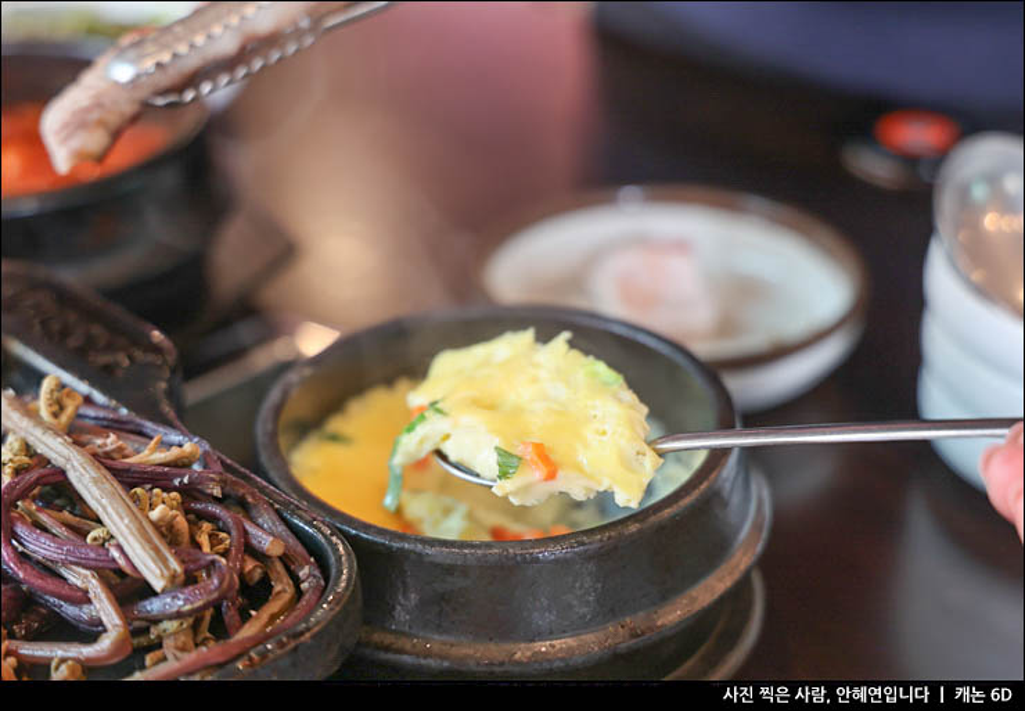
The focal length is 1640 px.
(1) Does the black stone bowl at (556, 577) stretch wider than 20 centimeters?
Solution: No
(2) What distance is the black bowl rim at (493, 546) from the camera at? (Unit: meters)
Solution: Around 0.411 meters
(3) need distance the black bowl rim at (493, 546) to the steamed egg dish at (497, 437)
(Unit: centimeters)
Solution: Around 3.3 centimeters
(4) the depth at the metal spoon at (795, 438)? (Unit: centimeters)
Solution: Around 42.0 centimeters
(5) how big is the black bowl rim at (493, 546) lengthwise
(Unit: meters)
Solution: Around 0.125 meters
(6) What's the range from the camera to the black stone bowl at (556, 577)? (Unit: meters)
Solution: Around 0.414 meters
